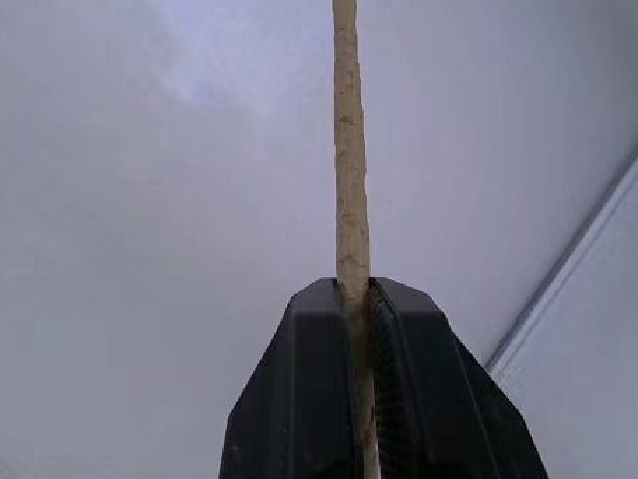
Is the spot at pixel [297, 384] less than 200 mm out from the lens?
Yes
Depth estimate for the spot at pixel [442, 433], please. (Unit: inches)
The spot at pixel [442, 433] sits about 2.5 in away.
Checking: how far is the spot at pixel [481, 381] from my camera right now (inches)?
About 2.8 in.
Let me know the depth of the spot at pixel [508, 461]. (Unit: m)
I'd say 0.062 m.
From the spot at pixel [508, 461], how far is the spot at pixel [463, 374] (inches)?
I'd say 0.5 in.
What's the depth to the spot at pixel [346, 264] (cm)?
Close to 10.0 cm.
